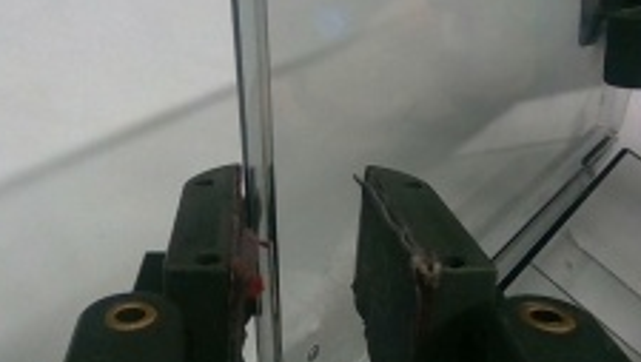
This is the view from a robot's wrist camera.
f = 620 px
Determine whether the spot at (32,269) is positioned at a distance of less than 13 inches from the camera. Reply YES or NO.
YES.
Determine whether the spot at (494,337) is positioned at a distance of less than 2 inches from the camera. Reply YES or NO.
NO.
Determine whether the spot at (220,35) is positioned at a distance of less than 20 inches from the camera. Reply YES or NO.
YES.
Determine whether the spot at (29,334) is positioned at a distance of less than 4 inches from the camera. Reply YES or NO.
NO.
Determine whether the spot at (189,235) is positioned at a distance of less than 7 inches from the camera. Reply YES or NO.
YES.
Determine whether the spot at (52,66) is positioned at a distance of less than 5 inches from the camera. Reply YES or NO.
NO.
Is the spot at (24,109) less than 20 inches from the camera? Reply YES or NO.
YES.
